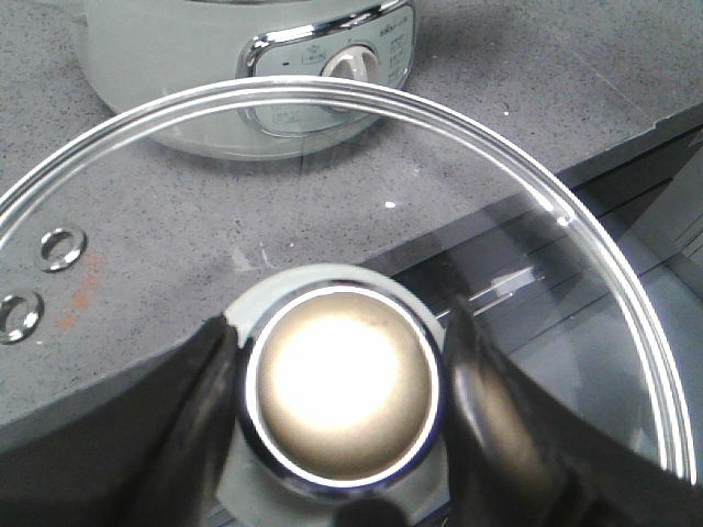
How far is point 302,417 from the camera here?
10.4 centimetres

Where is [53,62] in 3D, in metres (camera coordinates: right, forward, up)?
(-0.238, 0.432, 0.141)

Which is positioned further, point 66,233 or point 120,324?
point 66,233

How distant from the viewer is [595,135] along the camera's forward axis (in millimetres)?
430

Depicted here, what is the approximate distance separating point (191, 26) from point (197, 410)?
24.5cm

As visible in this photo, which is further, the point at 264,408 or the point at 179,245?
the point at 179,245

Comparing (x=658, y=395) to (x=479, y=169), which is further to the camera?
(x=479, y=169)

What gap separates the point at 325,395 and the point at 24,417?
0.810 ft

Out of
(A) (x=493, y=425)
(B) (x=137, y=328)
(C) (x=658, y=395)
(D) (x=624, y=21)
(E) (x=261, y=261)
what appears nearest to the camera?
(A) (x=493, y=425)

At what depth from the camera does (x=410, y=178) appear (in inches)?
15.61

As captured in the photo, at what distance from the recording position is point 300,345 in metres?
0.110

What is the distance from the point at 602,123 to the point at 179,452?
0.442 metres

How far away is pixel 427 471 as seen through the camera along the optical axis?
0.352 feet

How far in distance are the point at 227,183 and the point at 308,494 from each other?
0.983ft

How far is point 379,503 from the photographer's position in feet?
0.336

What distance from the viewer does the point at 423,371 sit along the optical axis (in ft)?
0.358

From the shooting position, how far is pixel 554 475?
0.072 meters

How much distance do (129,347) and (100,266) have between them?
6.0cm

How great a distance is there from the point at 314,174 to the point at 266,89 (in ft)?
0.580

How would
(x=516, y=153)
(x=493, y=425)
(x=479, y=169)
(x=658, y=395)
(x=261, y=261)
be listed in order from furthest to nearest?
1. (x=479, y=169)
2. (x=261, y=261)
3. (x=516, y=153)
4. (x=658, y=395)
5. (x=493, y=425)

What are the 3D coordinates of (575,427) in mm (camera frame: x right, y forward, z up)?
(33, 80, -28)

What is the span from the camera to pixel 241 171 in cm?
38.3

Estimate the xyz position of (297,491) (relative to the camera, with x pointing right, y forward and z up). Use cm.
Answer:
(-1.0, 10.1, -4.7)
